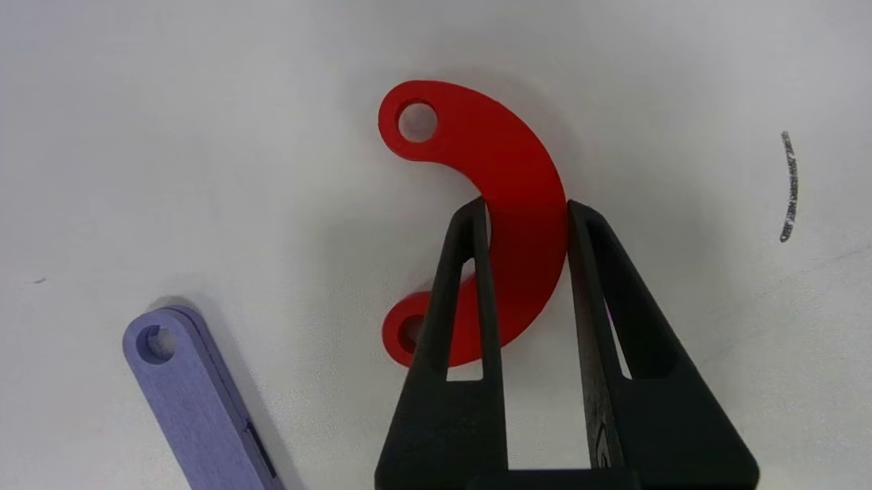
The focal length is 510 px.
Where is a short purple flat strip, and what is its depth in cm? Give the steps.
Pixel: (199, 418)
Edge pixels: (167, 441), (244, 403)
Apparent span = √((244 - 167)² + (441 - 403)²) = 86 px
Physical span ≈ 2.1 cm
Depth = focal length · physical span / apparent span = 510 · 2.1 / 86 = 12.5 cm
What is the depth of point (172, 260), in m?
0.135
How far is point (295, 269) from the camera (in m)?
0.133
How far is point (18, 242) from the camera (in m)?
0.137
